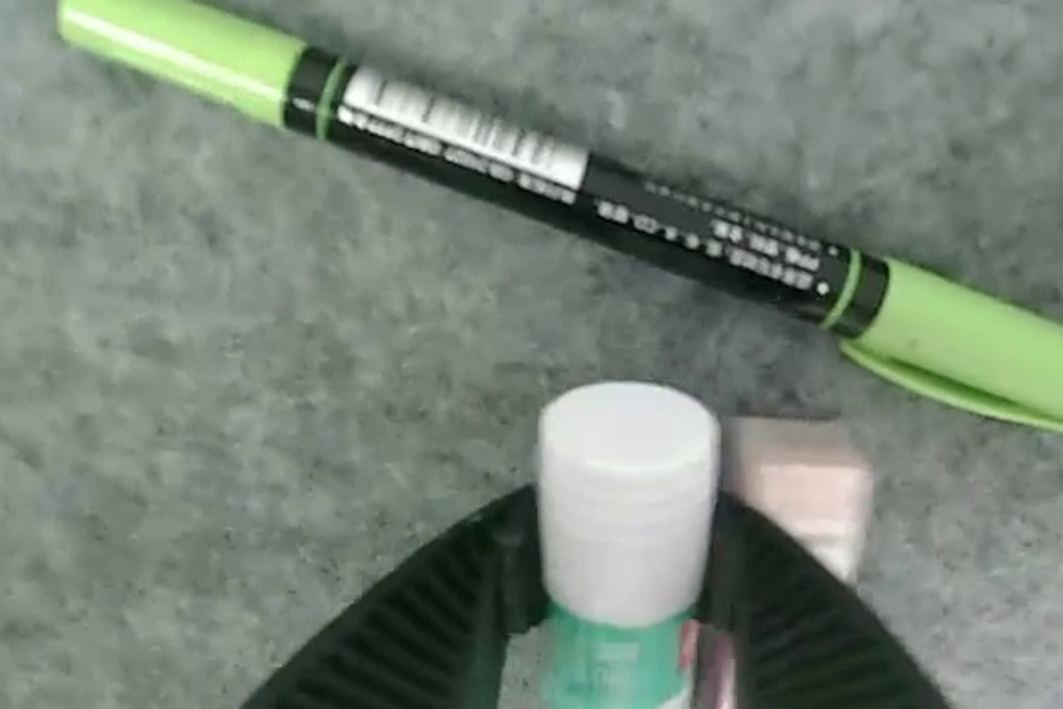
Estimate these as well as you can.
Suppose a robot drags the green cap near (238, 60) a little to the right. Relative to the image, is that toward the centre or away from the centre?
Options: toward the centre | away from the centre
toward the centre
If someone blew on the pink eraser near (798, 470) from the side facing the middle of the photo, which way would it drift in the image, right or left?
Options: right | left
right
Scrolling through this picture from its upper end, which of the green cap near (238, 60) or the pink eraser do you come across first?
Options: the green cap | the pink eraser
the green cap
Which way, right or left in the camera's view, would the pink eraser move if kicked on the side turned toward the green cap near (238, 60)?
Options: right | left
right
